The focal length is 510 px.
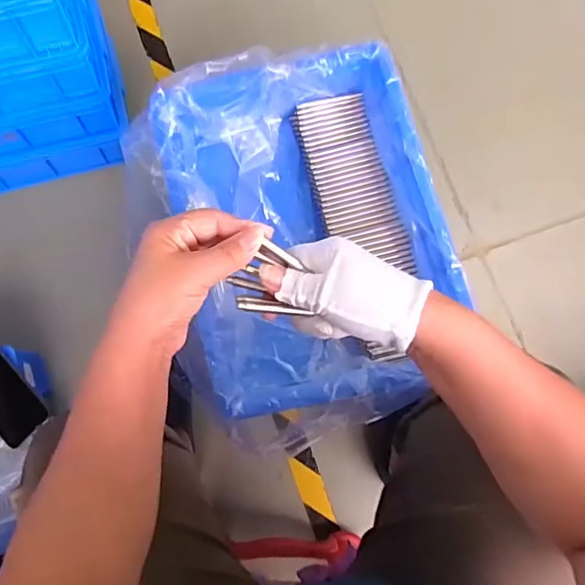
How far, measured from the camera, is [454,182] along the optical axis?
0.95 m

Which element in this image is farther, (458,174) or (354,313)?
(458,174)

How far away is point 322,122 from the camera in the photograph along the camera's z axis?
2.282 ft

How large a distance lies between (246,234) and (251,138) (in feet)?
1.31

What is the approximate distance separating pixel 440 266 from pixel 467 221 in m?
0.37

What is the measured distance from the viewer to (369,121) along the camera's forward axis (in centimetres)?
70.0

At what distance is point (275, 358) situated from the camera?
0.65 meters

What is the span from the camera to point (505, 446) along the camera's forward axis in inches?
14.38

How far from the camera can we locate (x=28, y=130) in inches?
29.24

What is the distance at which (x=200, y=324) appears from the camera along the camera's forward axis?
0.56m

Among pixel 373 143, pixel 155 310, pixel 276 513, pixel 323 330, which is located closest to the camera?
pixel 155 310

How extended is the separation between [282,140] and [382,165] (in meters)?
0.14

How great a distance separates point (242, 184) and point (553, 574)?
53.5 centimetres

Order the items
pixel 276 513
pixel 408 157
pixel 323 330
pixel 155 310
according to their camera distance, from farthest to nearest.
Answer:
1. pixel 276 513
2. pixel 408 157
3. pixel 323 330
4. pixel 155 310

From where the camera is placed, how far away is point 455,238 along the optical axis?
0.96 meters

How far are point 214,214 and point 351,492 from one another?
0.64 m

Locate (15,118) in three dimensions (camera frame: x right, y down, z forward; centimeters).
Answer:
(-41.3, -25.9, 71.0)

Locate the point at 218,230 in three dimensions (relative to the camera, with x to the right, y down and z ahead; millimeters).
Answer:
(-54, -44, 360)

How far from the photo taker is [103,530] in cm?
31.8

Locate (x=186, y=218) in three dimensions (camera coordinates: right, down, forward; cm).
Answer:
(-7.5, -5.3, 35.1)

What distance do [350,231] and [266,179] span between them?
138mm

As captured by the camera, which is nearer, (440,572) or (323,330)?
(323,330)

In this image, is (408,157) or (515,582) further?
(408,157)
